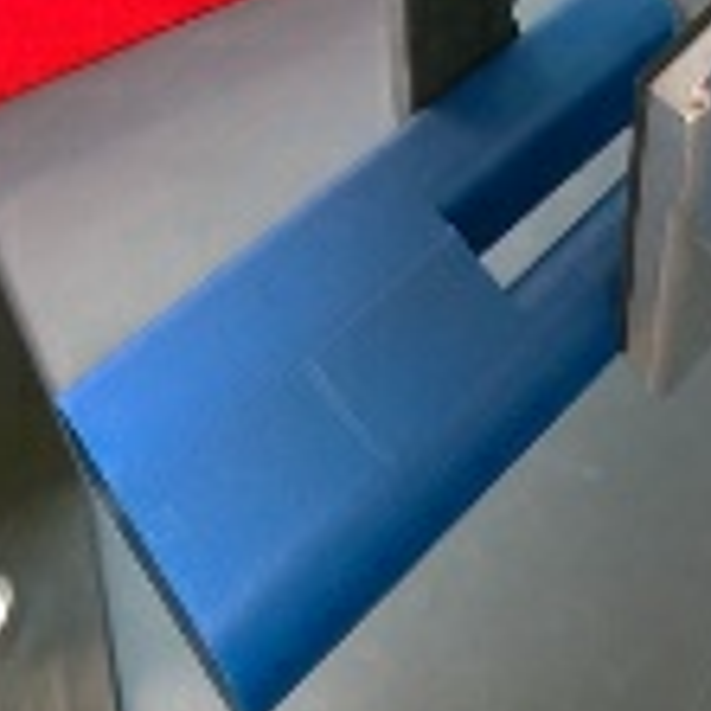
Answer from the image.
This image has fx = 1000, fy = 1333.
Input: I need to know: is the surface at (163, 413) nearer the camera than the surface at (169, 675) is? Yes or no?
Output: Yes
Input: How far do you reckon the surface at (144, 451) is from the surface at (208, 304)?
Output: approx 1.9 cm
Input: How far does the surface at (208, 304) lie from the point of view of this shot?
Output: About 13.9 cm from the camera.
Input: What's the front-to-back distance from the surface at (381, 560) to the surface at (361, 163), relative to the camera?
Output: 2.6 cm farther.
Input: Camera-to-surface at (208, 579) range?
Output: I'd estimate 12.0 cm.
